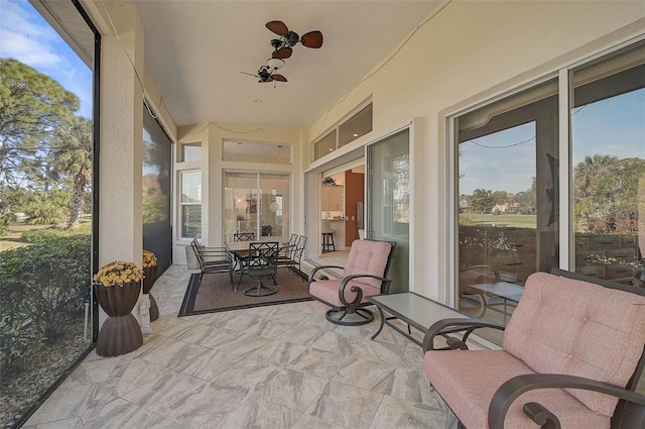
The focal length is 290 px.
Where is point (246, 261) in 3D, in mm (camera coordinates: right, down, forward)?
(-1207, 751, 4562)

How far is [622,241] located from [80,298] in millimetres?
4052

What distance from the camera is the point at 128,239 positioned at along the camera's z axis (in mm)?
2814

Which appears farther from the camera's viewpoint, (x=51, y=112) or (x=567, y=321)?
(x=51, y=112)

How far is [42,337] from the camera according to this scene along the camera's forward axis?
2.06m

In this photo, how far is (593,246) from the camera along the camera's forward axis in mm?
1882

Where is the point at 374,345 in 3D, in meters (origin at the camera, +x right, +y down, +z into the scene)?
(0.49, 1.25, 2.74)

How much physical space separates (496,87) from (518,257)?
56.4 inches

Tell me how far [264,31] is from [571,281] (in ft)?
12.1

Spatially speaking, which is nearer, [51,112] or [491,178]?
[51,112]

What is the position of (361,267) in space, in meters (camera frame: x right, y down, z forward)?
(0.49, 0.68, 3.64)

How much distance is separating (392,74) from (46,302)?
4214mm

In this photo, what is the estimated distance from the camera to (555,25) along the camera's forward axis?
77.0 inches

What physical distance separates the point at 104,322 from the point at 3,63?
214cm

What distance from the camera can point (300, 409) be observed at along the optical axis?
1.86 m

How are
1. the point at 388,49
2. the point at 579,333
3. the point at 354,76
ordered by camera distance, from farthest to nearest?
1. the point at 354,76
2. the point at 388,49
3. the point at 579,333

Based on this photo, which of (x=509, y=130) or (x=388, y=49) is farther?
(x=388, y=49)

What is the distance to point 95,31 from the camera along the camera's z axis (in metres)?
2.70

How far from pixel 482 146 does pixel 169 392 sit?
328cm

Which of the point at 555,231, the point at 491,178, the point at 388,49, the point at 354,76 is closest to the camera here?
the point at 555,231

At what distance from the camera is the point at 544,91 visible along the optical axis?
2193 mm

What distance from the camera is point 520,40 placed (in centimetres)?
219

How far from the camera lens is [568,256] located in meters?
1.96
